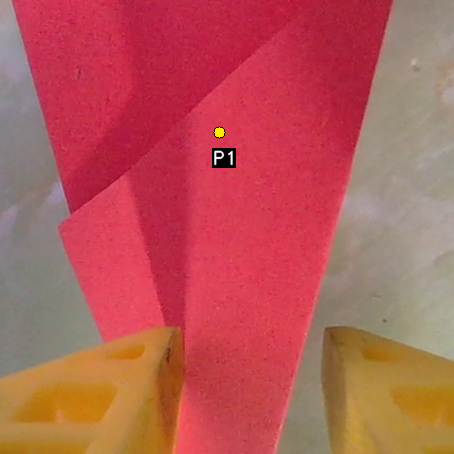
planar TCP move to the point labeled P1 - Left by 0.01 m / up by 0.03 m.
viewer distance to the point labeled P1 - 0.10 m.
